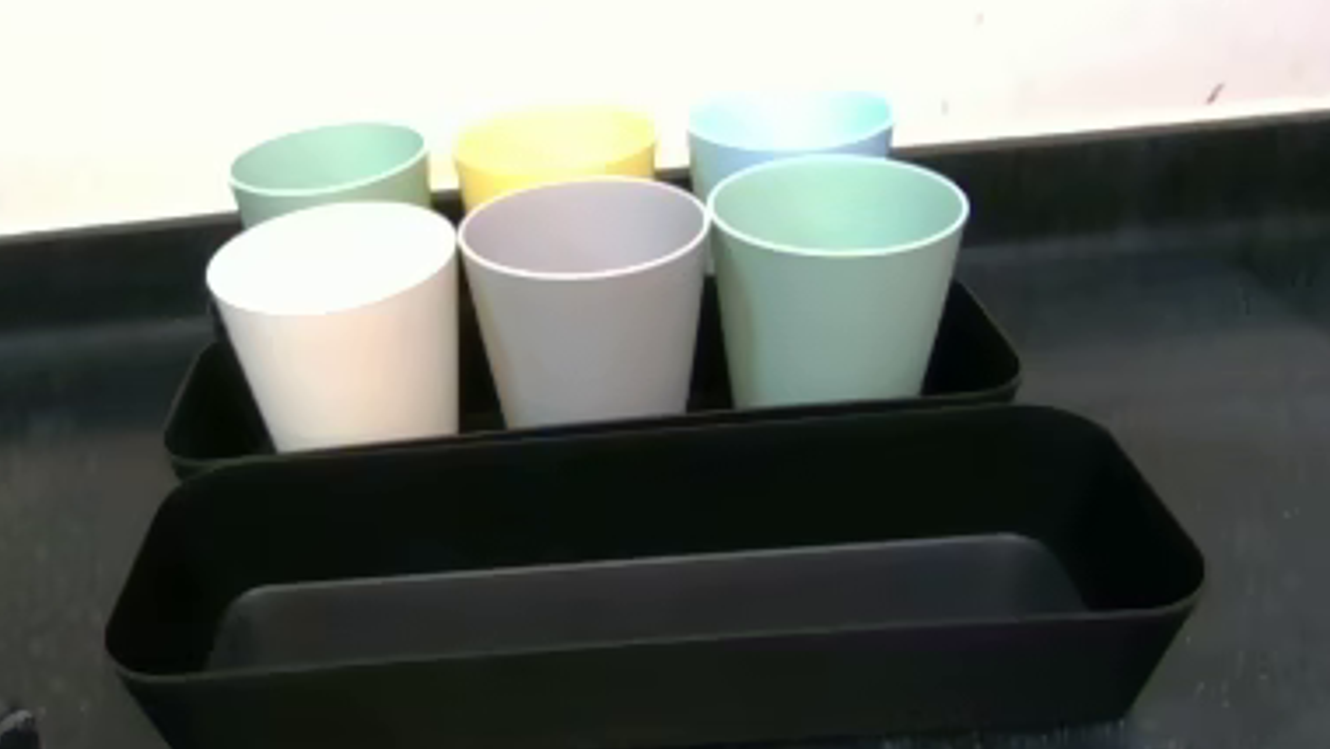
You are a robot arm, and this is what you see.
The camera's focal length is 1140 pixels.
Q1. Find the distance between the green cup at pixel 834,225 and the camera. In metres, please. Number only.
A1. 0.385

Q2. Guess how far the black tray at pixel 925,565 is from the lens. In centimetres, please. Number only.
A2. 33.8

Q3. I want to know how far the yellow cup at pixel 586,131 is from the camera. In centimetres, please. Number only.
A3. 44.4

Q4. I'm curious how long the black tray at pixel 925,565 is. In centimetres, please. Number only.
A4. 27.1

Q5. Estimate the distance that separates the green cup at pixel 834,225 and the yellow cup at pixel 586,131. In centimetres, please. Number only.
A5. 11.2

